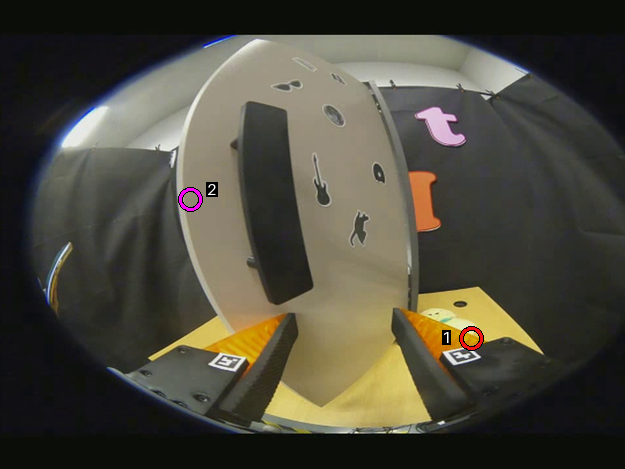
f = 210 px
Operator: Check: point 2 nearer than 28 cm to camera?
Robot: Yes
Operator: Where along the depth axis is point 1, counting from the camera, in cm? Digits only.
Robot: 7.9
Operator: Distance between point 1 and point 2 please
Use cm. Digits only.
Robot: 18.6
